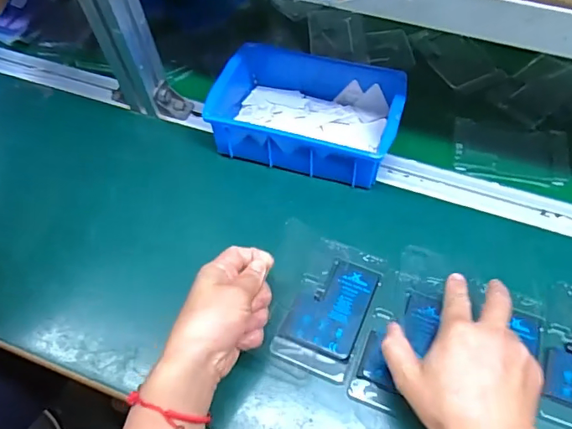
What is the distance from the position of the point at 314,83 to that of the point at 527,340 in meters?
0.37

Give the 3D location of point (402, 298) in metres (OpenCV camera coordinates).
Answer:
(0.110, 0.079, 0.452)

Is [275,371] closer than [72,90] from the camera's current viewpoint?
Yes

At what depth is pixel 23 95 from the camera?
62.2 cm

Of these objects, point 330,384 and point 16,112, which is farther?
point 16,112

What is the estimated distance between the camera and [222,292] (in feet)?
1.22

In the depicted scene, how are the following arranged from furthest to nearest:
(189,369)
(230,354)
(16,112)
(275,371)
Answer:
(16,112), (275,371), (230,354), (189,369)

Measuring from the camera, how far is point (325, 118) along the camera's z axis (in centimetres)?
55.4

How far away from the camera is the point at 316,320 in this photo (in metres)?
0.45

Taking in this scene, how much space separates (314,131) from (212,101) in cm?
11.5

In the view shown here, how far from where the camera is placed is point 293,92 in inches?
23.53

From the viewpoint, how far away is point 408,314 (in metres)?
0.44

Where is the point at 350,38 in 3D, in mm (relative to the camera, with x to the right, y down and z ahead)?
(86, -235, 641)

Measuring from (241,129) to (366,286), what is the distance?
0.683 ft

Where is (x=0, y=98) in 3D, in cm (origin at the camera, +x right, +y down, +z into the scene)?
(-35.8, -14.6, 61.8)

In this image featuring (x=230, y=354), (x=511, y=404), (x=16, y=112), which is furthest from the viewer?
(x=16, y=112)

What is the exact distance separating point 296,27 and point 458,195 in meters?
0.33

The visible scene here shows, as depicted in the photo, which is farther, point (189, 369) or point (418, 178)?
point (418, 178)

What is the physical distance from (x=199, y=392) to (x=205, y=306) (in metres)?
0.06

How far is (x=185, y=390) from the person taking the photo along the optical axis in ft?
1.15

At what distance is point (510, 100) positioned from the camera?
58.1 centimetres

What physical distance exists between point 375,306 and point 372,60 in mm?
331

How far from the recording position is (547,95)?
0.58 m
